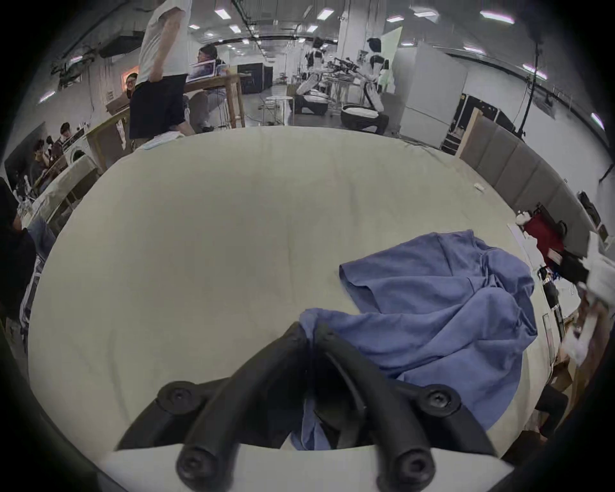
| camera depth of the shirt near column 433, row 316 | 178 millimeters |
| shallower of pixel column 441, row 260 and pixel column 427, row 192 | Pixel column 441, row 260 |
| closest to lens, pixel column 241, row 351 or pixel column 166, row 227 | Pixel column 241, row 351 |
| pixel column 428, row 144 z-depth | 2430 millimeters |
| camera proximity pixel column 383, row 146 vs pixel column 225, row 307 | Pixel column 225, row 307 |
